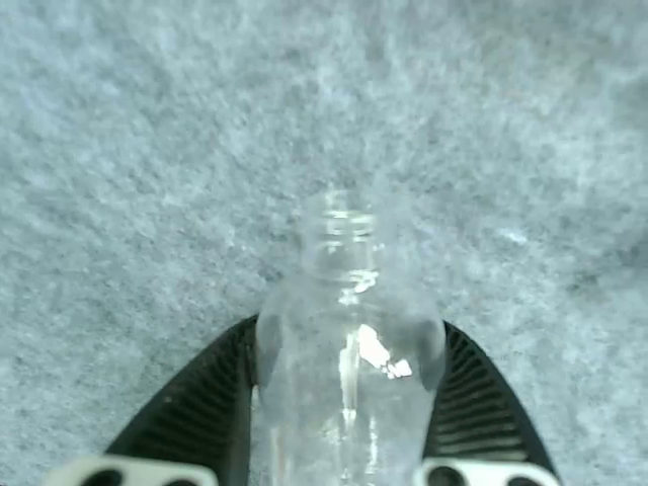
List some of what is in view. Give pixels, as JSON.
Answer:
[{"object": "clear bottle", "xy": [344, 293]}]

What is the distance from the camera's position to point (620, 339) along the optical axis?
0.395ft

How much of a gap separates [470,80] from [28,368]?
14.3 centimetres

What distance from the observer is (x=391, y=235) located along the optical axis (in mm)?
107

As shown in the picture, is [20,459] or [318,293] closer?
[318,293]

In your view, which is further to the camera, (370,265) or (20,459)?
(20,459)

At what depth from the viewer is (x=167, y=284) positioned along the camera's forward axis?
0.12 meters

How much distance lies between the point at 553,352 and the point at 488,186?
5.2 cm

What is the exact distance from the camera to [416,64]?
0.308ft

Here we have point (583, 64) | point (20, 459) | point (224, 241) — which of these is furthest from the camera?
point (20, 459)

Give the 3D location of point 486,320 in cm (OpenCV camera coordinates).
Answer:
(3.9, 2.0, 12.0)

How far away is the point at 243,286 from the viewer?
0.12m

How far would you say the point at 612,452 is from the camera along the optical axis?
138 millimetres

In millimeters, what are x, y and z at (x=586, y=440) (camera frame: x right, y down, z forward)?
(75, 59, 136)

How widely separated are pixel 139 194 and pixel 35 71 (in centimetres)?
3.2

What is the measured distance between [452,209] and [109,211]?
0.08 m

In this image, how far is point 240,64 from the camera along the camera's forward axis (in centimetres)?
9.5

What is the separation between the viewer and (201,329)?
0.12 m
